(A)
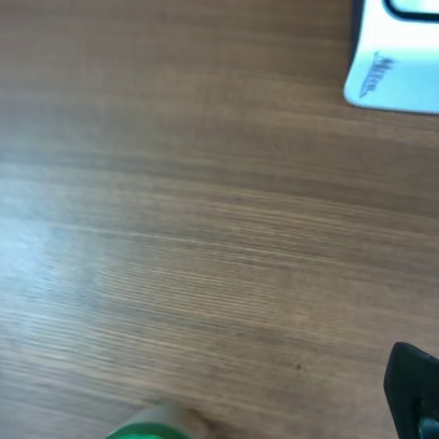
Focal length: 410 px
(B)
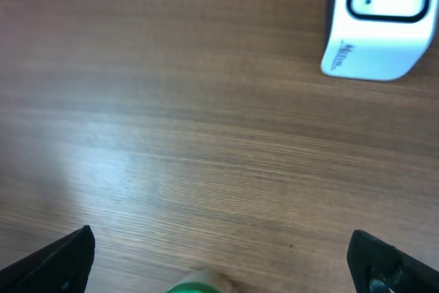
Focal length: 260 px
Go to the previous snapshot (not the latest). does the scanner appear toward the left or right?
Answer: right
